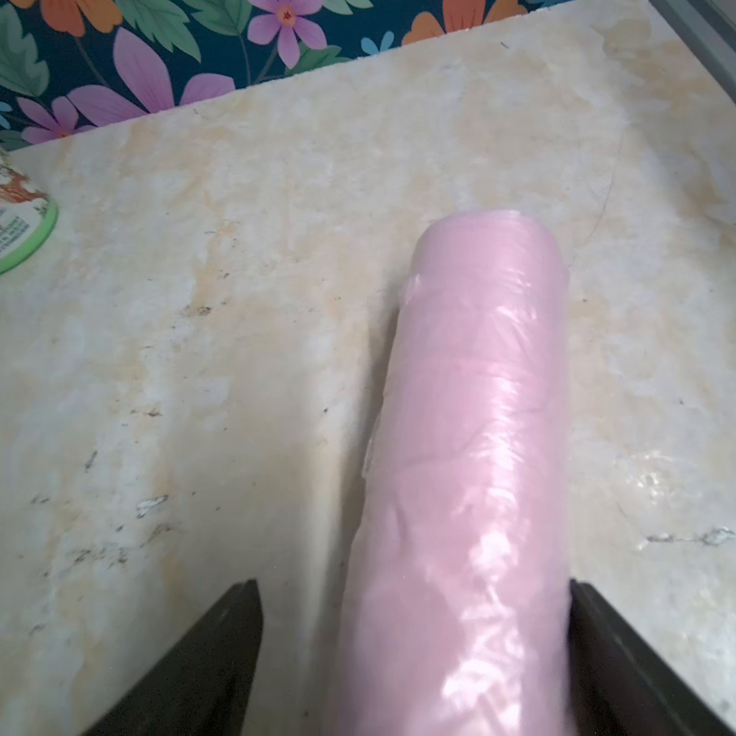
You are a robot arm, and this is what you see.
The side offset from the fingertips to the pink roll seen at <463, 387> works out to 0.011 m right.
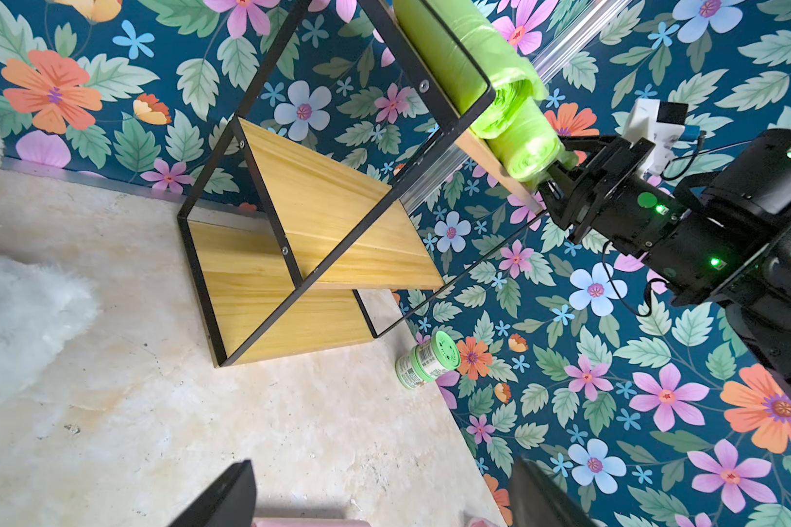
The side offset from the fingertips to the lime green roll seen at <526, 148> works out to 0.112 m right.
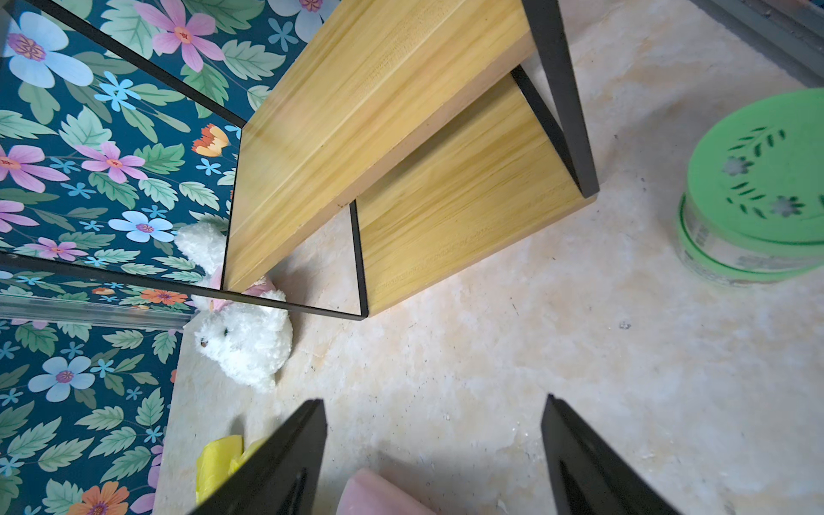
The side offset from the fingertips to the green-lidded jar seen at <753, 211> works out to 0.139 m right.
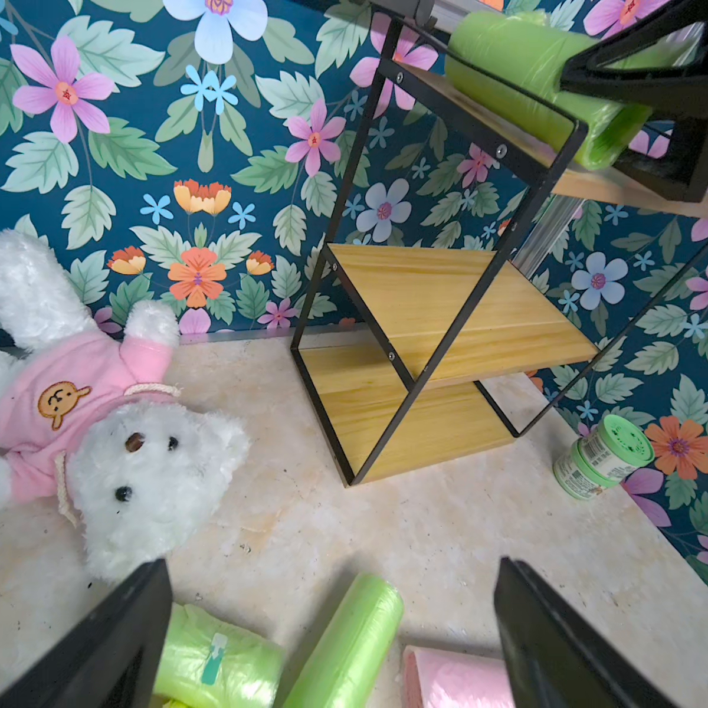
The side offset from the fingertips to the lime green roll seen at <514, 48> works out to 0.113 m right.
